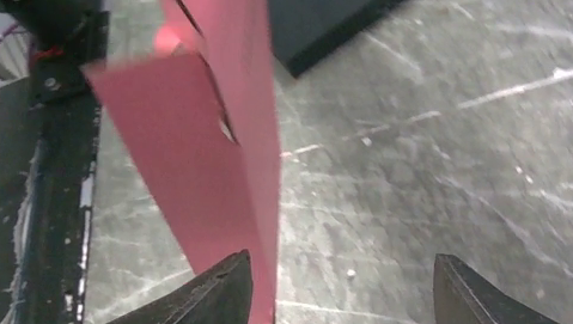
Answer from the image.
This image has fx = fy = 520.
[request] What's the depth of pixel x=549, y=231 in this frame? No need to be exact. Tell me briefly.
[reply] The scene depth at pixel x=549, y=231 is 33 centimeters.
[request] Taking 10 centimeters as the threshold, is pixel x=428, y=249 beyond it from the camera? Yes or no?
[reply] Yes.
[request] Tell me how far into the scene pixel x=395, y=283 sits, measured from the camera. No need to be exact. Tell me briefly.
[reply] The depth of pixel x=395, y=283 is 36 centimeters.
